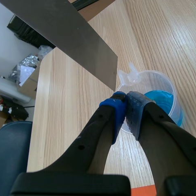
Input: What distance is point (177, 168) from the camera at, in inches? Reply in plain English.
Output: From the viewpoint of this photo, point (177, 168) is 2.6 in away.
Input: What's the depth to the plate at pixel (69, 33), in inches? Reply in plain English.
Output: Relative to the camera, the plate at pixel (69, 33) sits at a depth of 4.8 in.
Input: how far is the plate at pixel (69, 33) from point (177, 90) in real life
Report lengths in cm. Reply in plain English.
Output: The straight-line distance between point (177, 90) and the plate at pixel (69, 33) is 22.5 cm.
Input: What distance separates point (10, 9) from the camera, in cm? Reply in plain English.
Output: The range from the camera to point (10, 9) is 8.6 cm.
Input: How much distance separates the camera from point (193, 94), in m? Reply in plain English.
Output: The camera sees point (193, 94) at a depth of 0.254 m.
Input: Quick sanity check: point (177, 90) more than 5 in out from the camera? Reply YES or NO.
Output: YES
